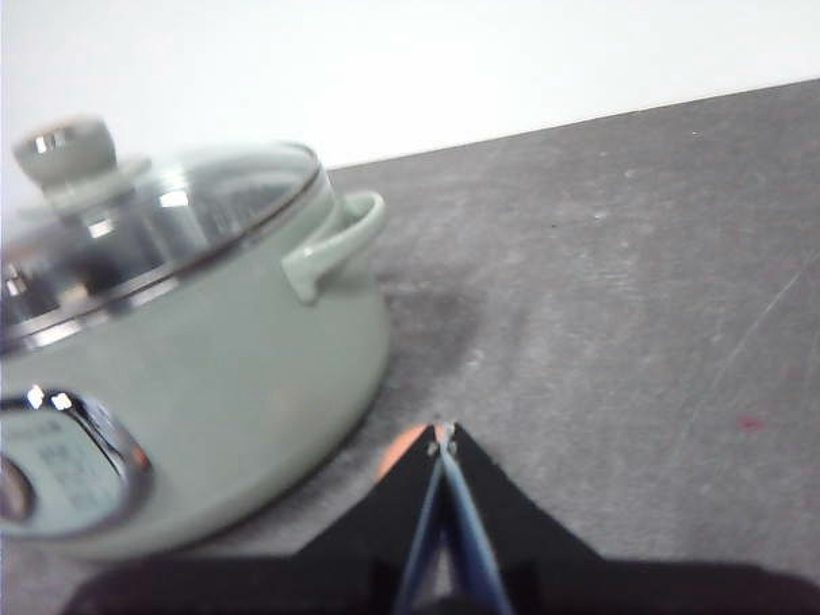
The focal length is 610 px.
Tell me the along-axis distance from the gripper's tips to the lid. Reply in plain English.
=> 20.5 centimetres or so.
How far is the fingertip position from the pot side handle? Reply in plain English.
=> 16.5 centimetres from the fingertips.
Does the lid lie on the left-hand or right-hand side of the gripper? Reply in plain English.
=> Looks like left.
